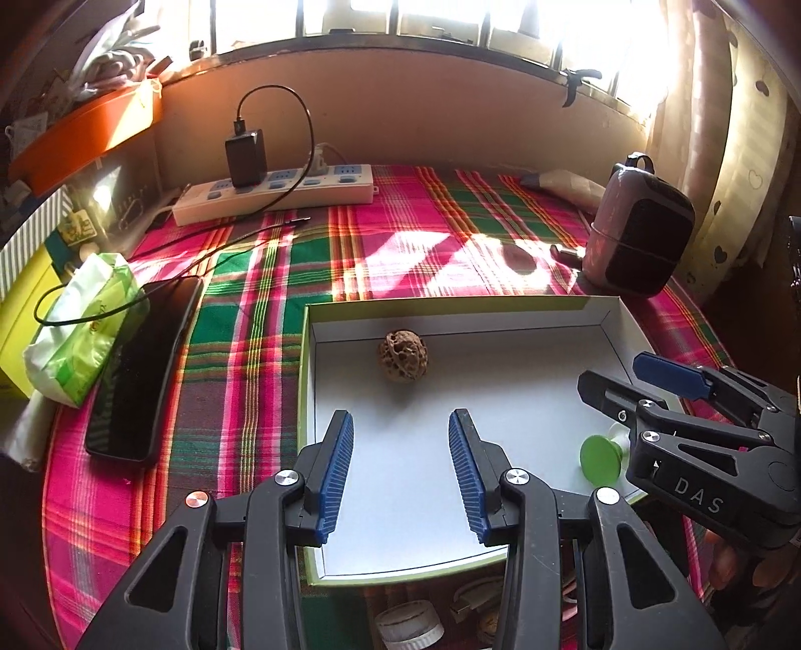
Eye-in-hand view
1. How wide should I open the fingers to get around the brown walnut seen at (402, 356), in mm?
28 millimeters
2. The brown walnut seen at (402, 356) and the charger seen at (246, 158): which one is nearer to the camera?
the brown walnut
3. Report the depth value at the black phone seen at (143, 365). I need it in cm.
16.2 centimeters
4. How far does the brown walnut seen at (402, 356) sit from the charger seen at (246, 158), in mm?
295 millimeters
